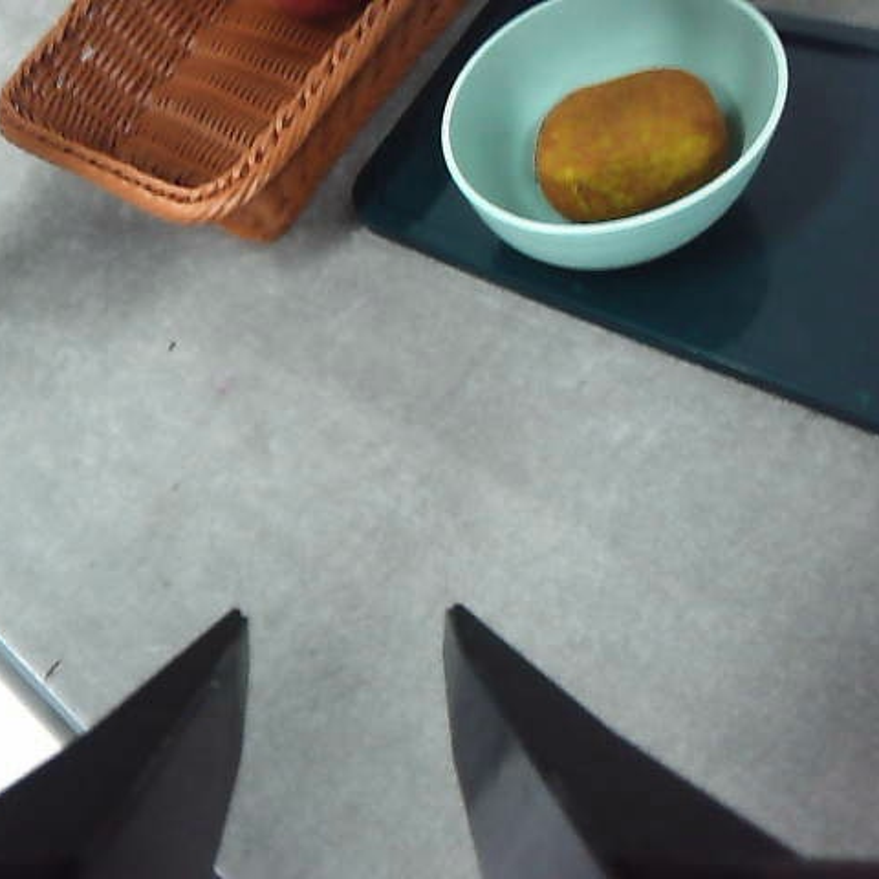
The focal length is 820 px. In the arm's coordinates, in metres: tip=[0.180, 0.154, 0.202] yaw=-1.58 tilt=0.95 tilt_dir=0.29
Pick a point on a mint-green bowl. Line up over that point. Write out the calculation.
Mint-green bowl: at (511, 110)
Spot straight below the gripper: (553, 787)
Offset right in the picture ≈ 0.022 m (as if seen from straight overhead; perspective puts the point's pixel left of the landing spot)
Offset up in the picture ≈ 0.259 m
Picture right, in the arm's axes = (cos(yaw), sin(yaw)) = (cos(-1.58), sin(-1.58)) = (-0.009, -1.000)
Picture up, in the arm's axes = (-sin(yaw), cos(yaw)) = (1.000, -0.009)
Move = offset right × picture right + offset up × picture up = 0.022 × (-0.009, -1.000) + 0.259 × (1.000, -0.009) = (0.259, -0.024) m
Goal = tip + move = (0.180, 0.154) + (0.259, -0.024) = (0.439, 0.130) m
Distance to move = √(0.259² + (-0.024)²) = 0.260 m
Lined up already (within 0.02 m)? 0.260 ≥ 0.02, so no
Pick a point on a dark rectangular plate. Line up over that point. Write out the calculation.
Dark rectangular plate: at (823, 275)
Spot straight below the gripper: (553, 787)
Offset right in the picture ≈ 0.119 m
Offset up in the picture ≈ 0.168 m
Picture right, in the arm's axes = (cos(yaw), sin(yaw)) = (cos(-1.58), sin(-1.58)) = (-0.009, -1.000)
Picture up, in the arm's axes = (-sin(yaw), cos(yaw)) = (1.000, -0.009)
Move = offset right × picture right + offset up × picture up = 0.119 × (-0.009, -1.000) + 0.168 × (1.000, -0.009) = (0.167, -0.121) m
Goal = tip + move = (0.180, 0.154) + (0.167, -0.121) = (0.347, 0.033) m
Distance to move = √(0.167² + (-0.121)²) = 0.206 m
Lined up already (within 0.02 m)? 0.206 ≥ 0.02, so no
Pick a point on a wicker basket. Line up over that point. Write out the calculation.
Wicker basket: at (202, 94)
Spot straight below the gripper: (553, 787)
Offset right in the picture ≈ -0.143 m
Offset up in the picture ≈ 0.360 m
Picture right, in the arm's axes = (cos(yaw), sin(yaw)) = (cos(-1.58), sin(-1.58)) = (-0.009, -1.000)
Picture up, in the arm's axes = (-sin(yaw), cos(yaw)) = (1.000, -0.009)
Move = offset right × picture right + offset up × picture up = -0.143 × (-0.009, -1.000) + 0.360 × (1.000, -0.009) = (0.361, 0.140) m
Goal = tip + move = (0.180, 0.154) + (0.361, 0.140) = (0.541, 0.294) m
Distance to move = √(0.361² + 0.140²) = 0.387 m
Lined up already (within 0.02 m)? 0.387 ≥ 0.02, so no
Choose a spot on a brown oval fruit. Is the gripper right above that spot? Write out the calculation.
Brown oval fruit: at (630, 145)
Spot straight below the gripper: (553, 787)
Offset right in the picture ≈ 0.063 m
Offset up in the picture ≈ 0.208 m
Picture right, in the arm's axes = (cos(yaw), sin(yaw)) = (cos(-1.58), sin(-1.58)) = (-0.009, -1.000)
Picture up, in the arm's axes = (-sin(yaw), cos(yaw)) = (1.000, -0.009)
Move = offset right × picture right + offset up × picture up = 0.063 × (-0.009, -1.000) + 0.208 × (1.000, -0.009) = (0.207, -0.065) m
Goal = tip + move = (0.180, 0.154) + (0.207, -0.065) = (0.387, 0.089) m
Distance to move = √(0.207² + (-0.065)²) = 0.217 m
Lined up (within 0.02 m)? 0.217 ≥ 0.02, so no
